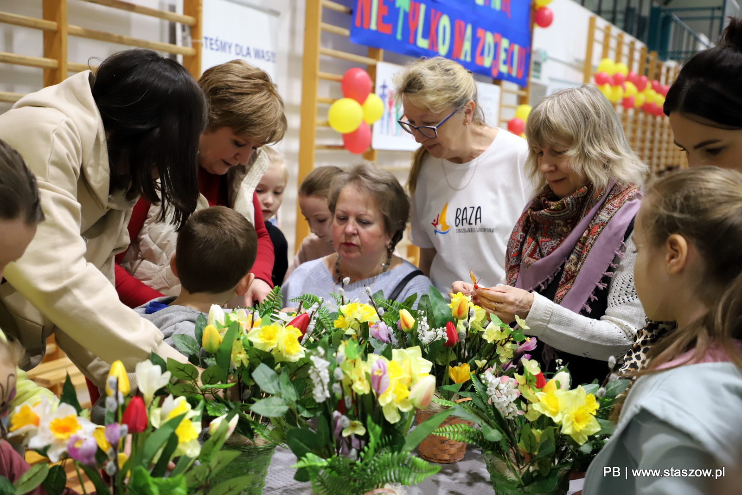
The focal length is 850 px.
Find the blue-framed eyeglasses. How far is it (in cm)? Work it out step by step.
Position in the image: (425, 128)
Edges: (403, 128), (458, 111)
Size in pixels = sqrt((458 - 403)**2 + (128 - 111)**2) = 58 px
Actual size ~ 13.9 cm
Distance from the camera = focal length * actual size / size in pixels = 850 * 13.9 / 58 = 203.7 cm
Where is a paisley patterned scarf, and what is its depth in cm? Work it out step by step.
Position in the image: (571, 241)
Edges: (514, 286), (636, 188)
Size in pixels = sqrt((636 - 514)**2 + (286 - 188)**2) = 156 px
Actual size ~ 31.5 cm
Distance from the camera = focal length * actual size / size in pixels = 850 * 31.5 / 156 = 171.6 cm
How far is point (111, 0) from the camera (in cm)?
246.5
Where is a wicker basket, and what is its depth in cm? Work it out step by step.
Position in the image: (441, 443)
Edges: (422, 411), (452, 462)
Size in pixels = sqrt((452 - 422)**2 + (462 - 411)**2) = 59 px
Actual size ~ 10.0 cm
Distance from the camera = focal length * actual size / size in pixels = 850 * 10.0 / 59 = 144.1 cm
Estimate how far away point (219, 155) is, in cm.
186.4
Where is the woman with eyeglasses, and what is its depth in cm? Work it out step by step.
Position in the image: (459, 174)
Edges: (437, 56), (482, 281)
Size in pixels = sqrt((482 - 437)**2 + (281 - 56)**2) = 229 px
Actual size ~ 56.6 cm
Distance from the camera = focal length * actual size / size in pixels = 850 * 56.6 / 229 = 210.1 cm
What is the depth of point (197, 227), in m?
1.664
